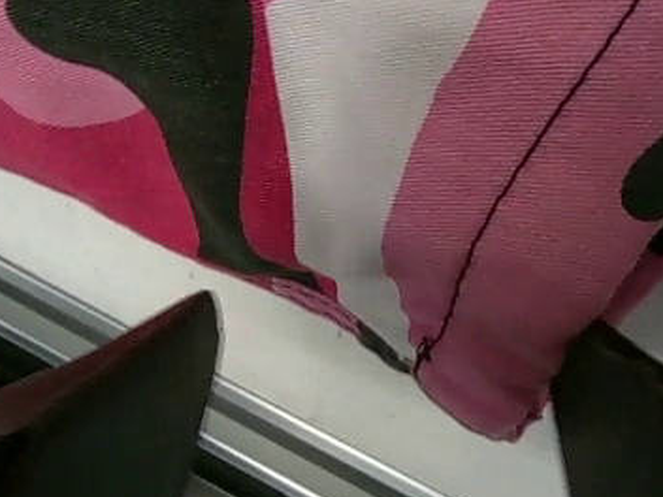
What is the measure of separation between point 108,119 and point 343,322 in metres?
0.07

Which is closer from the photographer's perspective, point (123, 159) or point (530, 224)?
point (530, 224)

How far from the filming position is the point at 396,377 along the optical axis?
18.6 cm

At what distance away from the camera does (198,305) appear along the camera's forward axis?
0.475 feet

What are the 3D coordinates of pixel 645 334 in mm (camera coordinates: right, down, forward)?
(61, 17, 139)

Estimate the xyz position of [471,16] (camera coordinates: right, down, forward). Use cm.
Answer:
(2.0, -3.4, 10.5)

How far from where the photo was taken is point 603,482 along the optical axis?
0.11 meters

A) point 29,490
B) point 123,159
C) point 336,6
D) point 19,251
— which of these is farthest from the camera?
point 19,251

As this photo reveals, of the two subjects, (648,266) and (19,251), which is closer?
(648,266)

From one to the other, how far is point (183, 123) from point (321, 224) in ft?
0.11

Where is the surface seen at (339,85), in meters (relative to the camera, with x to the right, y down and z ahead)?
(0.002, -0.028, 0.125)

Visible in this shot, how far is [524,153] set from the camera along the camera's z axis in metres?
0.11

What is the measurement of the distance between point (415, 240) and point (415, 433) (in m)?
0.08

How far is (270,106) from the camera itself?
0.13 meters

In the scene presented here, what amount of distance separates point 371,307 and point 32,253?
124 mm

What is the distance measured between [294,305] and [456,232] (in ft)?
0.23

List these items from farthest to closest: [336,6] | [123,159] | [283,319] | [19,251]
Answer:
[19,251] → [283,319] → [123,159] → [336,6]

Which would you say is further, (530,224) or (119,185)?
(119,185)

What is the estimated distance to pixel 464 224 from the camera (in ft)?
0.41

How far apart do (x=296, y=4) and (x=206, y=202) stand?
52 millimetres

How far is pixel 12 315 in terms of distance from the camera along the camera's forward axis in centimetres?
26.4

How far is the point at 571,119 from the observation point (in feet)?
0.34

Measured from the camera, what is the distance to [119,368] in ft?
0.35
